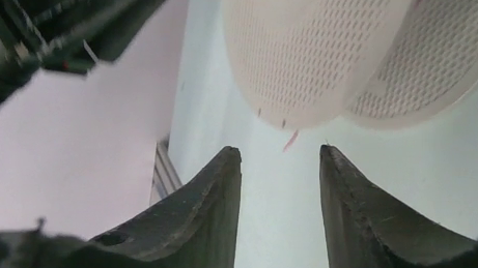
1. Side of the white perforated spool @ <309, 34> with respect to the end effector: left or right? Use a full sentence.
To line up with the white perforated spool @ <309, 34>, the gripper must shift right.
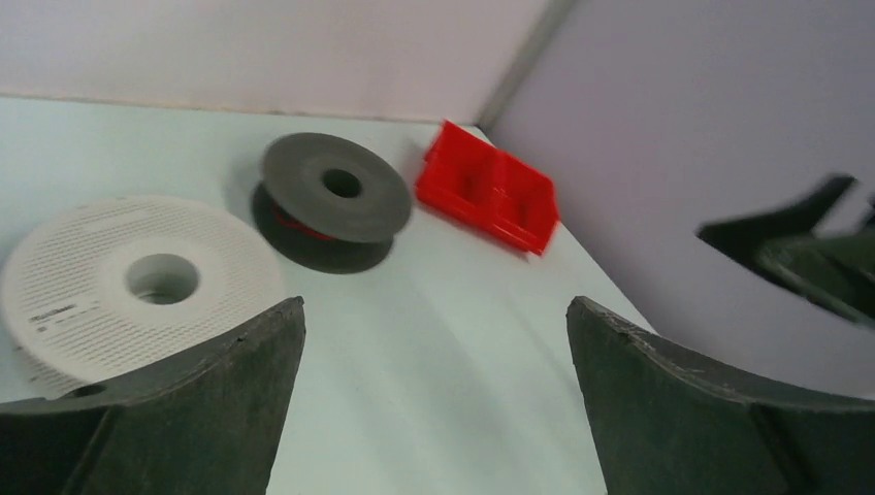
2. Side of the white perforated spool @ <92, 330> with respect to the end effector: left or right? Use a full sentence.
To line up with the white perforated spool @ <92, 330>, the gripper must shift left.
